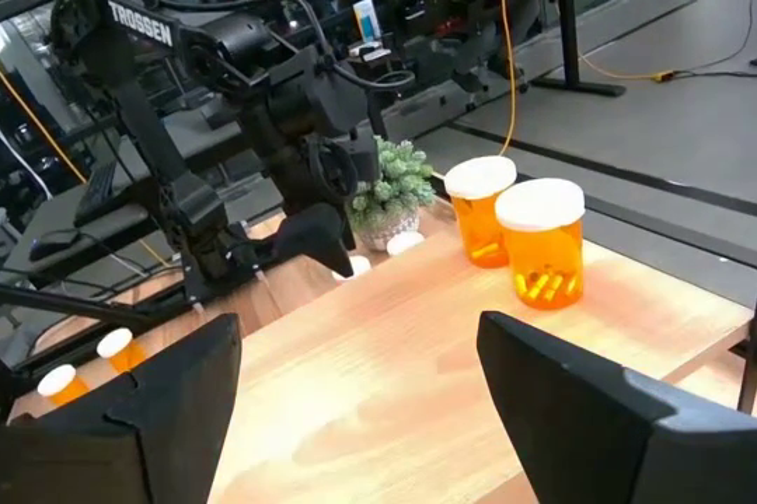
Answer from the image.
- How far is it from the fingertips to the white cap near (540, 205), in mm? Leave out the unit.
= 182
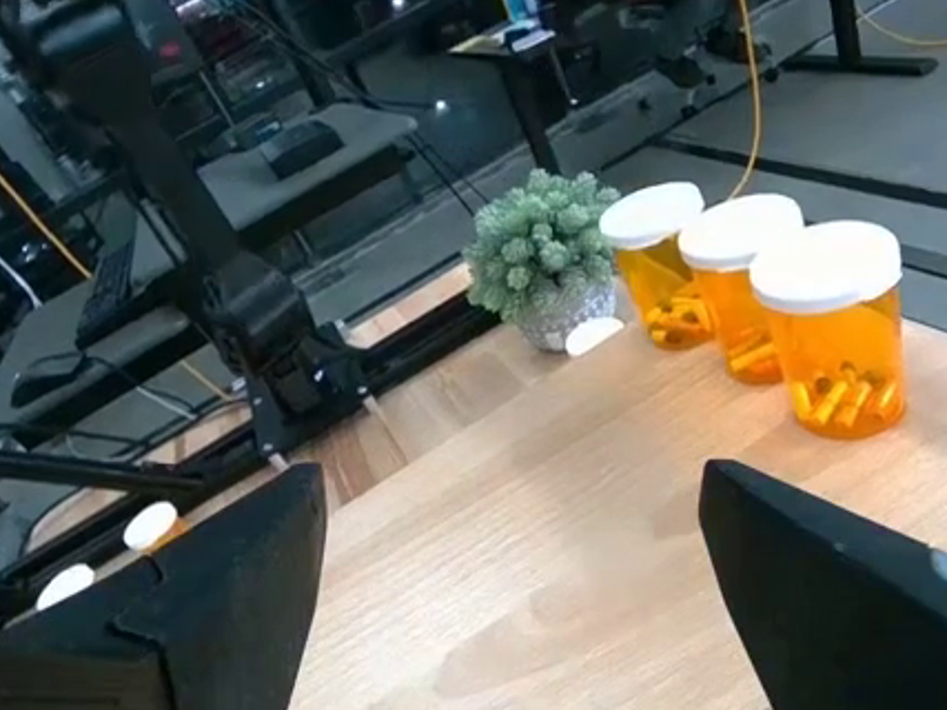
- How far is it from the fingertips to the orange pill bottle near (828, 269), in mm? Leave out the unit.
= 173
